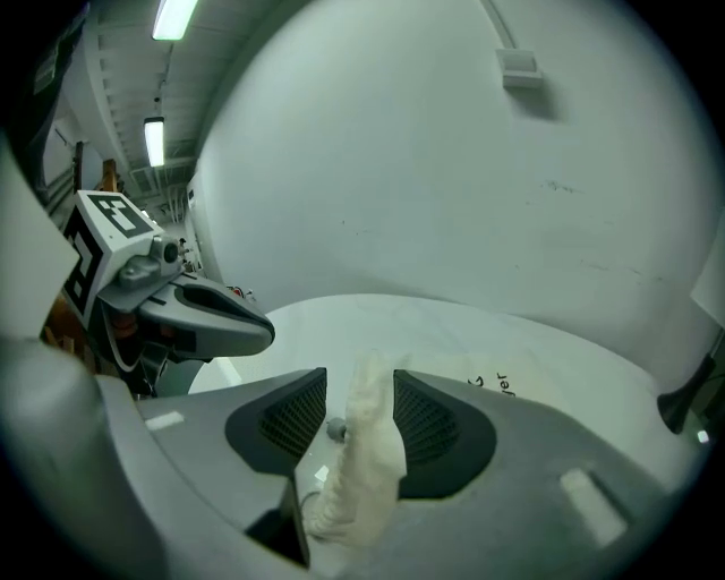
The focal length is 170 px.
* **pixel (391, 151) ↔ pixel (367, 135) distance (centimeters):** 9.3
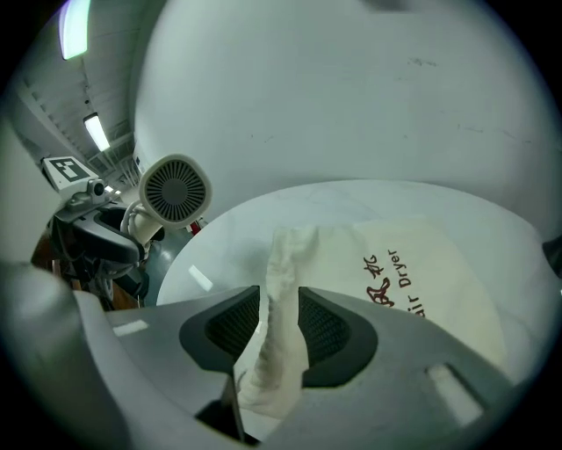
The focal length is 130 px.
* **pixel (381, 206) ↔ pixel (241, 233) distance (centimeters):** 33.8
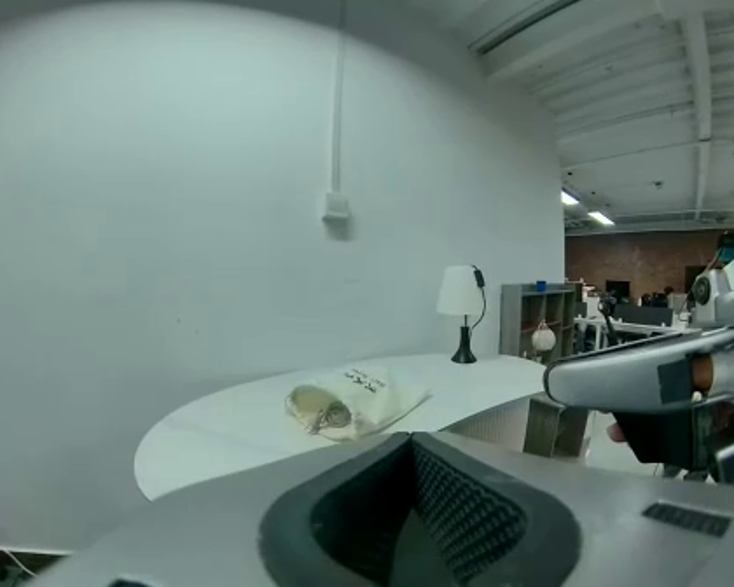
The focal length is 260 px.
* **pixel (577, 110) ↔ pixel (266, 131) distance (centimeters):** 258.1
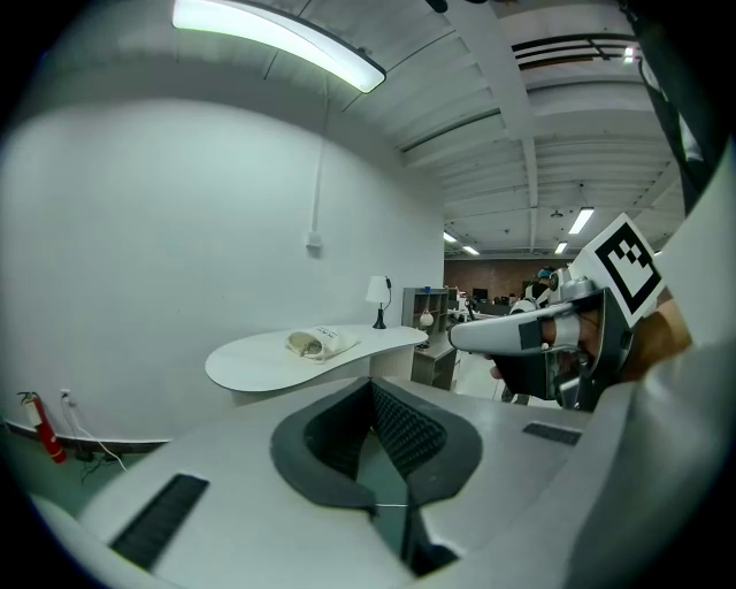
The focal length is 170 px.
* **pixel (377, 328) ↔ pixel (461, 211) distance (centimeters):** 316.7
